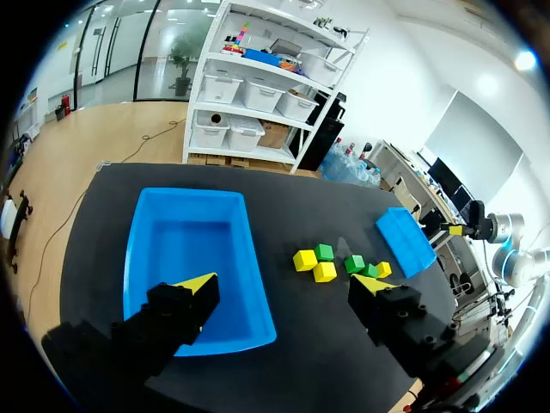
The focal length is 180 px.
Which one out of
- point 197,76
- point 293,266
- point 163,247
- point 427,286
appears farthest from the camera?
point 197,76

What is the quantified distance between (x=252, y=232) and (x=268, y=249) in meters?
0.045

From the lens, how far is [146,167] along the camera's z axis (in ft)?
1.071

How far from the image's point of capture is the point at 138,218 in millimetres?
189

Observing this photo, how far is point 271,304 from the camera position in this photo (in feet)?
0.859

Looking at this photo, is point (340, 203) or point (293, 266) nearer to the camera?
point (293, 266)

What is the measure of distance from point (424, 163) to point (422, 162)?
0.056m

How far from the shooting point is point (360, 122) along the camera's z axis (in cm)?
215.2

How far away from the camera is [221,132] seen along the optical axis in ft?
4.242

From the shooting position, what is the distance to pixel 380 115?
6.906 ft

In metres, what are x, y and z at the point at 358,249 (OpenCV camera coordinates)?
(0.195, 0.100, 0.433)

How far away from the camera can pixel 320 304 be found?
293mm

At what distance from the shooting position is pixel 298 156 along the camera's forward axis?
175.6 cm

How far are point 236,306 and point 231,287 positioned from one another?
0.031m

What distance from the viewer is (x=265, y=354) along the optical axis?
0.663ft

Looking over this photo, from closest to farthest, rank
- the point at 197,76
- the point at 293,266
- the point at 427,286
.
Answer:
the point at 293,266 < the point at 427,286 < the point at 197,76

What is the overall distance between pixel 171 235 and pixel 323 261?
28.9 cm

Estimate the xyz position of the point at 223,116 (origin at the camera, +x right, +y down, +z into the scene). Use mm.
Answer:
(-487, -767, 1284)

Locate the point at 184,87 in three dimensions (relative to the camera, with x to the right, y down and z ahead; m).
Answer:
(-1.350, -1.677, 1.768)

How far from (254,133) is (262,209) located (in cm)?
120.4

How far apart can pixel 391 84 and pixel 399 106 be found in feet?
1.365

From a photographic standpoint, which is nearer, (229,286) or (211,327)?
(211,327)

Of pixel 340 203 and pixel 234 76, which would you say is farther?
pixel 234 76
